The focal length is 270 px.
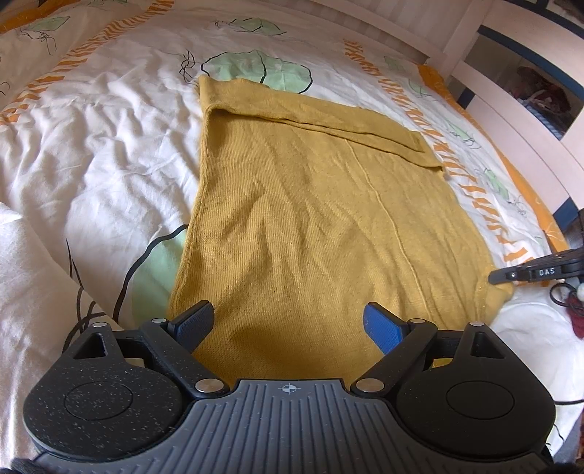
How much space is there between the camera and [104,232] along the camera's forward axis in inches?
6.80

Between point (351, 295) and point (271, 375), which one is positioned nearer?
point (271, 375)

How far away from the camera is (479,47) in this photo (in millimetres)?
862

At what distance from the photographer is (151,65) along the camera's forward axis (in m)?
0.364

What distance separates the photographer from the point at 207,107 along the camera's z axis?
29.6cm

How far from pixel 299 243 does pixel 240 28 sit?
861 millimetres

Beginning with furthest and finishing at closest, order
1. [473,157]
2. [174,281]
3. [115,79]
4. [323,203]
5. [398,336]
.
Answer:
1. [473,157]
2. [115,79]
3. [323,203]
4. [174,281]
5. [398,336]

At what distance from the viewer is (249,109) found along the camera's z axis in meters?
0.331

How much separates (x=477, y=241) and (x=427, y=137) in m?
0.328

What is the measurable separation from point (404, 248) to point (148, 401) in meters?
0.257

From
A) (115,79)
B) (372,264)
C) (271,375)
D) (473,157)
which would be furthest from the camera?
(473,157)

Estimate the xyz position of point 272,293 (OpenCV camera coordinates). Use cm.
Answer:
(-1.1, 3.5, 18.7)

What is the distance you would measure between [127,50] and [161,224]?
49.6 cm

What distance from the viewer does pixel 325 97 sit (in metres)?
0.473

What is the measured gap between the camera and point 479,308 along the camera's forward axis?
0.803ft

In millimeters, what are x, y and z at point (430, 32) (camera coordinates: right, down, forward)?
(762, -1129, 971)

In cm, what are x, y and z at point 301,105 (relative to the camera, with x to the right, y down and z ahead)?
(2.1, -21.5, 38.6)

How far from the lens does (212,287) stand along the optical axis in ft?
0.577

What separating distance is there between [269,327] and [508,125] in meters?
1.241

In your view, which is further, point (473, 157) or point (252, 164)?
point (473, 157)

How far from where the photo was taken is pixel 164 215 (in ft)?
0.653

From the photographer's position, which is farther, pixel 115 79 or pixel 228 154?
pixel 115 79

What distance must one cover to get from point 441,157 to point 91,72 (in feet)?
2.298
